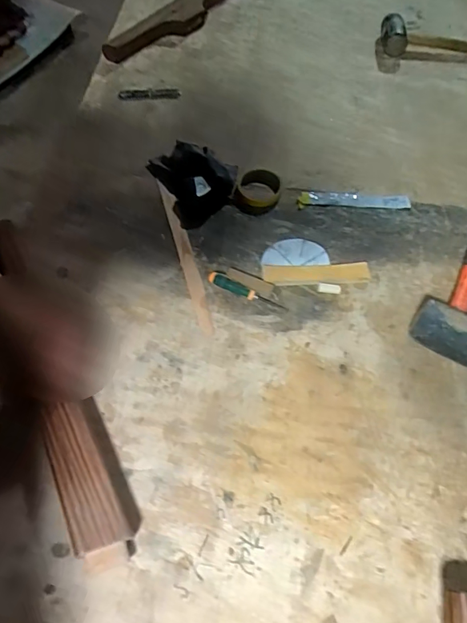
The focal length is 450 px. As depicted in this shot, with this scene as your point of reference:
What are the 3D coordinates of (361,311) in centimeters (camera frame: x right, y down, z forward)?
(21.3, 0.0, 75.8)

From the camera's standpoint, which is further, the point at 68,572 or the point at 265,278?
the point at 265,278

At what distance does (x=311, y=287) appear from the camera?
77.3 centimetres

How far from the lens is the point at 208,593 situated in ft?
1.78

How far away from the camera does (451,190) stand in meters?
0.93

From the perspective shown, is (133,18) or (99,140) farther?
(133,18)

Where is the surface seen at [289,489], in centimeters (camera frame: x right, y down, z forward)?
(7.4, 23.8, 60.7)

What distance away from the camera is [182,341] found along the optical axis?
0.71 meters

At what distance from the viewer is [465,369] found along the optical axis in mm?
709

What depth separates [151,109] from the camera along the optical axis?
1032mm

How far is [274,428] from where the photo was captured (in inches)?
25.43

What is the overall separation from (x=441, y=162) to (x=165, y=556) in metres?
0.89

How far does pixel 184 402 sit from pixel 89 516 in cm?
19.2

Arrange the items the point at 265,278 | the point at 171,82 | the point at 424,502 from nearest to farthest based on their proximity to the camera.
1. the point at 424,502
2. the point at 265,278
3. the point at 171,82

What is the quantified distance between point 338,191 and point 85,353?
0.57 m

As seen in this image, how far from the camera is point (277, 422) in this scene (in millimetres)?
651

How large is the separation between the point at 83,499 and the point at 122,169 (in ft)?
2.08

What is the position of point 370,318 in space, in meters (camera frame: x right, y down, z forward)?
(0.228, 0.012, 0.753)

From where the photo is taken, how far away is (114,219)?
0.85 metres

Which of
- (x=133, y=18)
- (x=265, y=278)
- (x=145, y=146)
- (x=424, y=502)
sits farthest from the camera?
(x=133, y=18)

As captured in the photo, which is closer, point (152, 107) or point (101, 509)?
point (101, 509)

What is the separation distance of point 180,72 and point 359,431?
0.97 m

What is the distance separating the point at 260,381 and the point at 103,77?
0.84 m
